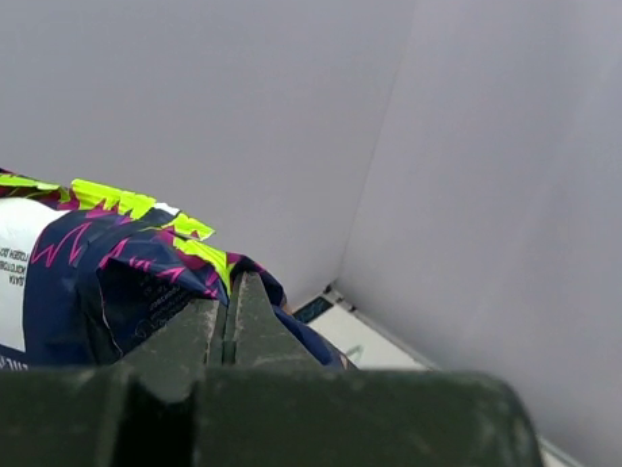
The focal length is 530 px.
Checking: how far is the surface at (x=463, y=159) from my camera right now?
approximately 0.767 m
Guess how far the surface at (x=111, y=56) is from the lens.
approximately 0.417 m
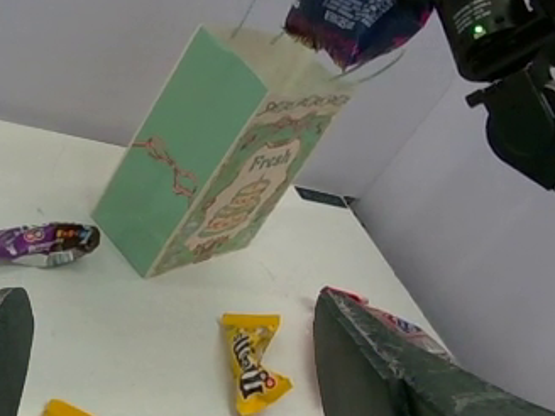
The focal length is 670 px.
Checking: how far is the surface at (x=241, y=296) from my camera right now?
approximately 0.824 m
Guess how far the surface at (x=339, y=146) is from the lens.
approximately 1.145 m
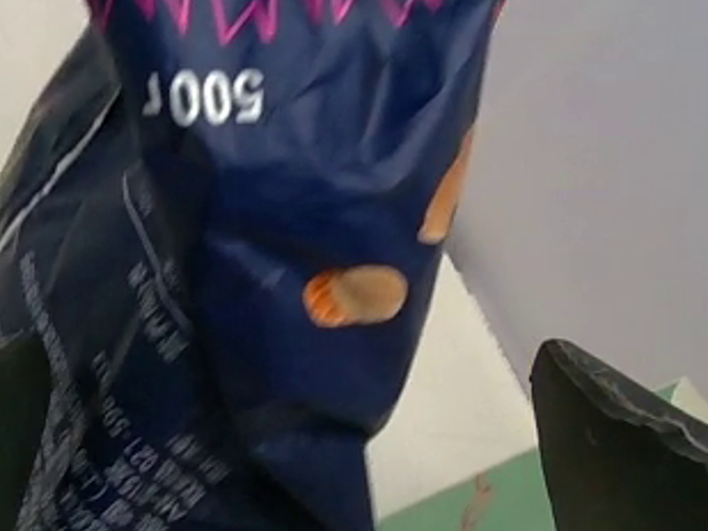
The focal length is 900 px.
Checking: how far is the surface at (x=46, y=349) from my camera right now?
approximately 0.153 m
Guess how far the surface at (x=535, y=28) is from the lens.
approximately 0.638 m
